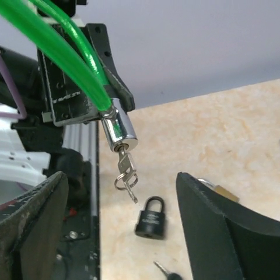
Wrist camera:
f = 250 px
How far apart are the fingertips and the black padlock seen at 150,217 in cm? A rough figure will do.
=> Approximately 38 cm.
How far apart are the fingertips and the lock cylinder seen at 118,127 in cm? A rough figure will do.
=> Approximately 5 cm.
